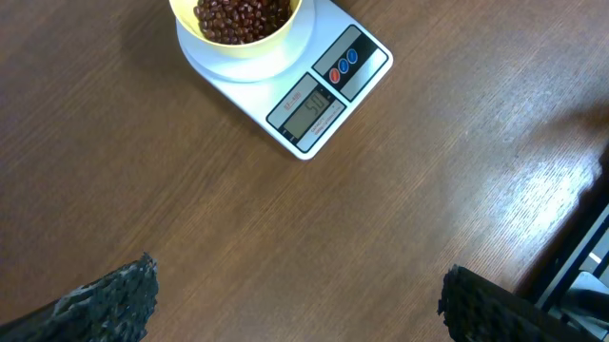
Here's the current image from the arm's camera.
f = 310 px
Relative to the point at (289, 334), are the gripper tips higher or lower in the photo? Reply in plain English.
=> In the photo, the gripper tips appear higher than the point at (289, 334).
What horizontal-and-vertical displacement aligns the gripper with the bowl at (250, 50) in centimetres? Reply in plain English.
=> Just 4.8 centimeters left and 4.8 centimeters up.
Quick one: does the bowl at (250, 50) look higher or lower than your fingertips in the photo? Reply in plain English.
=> The bowl at (250, 50) is higher in the photo.
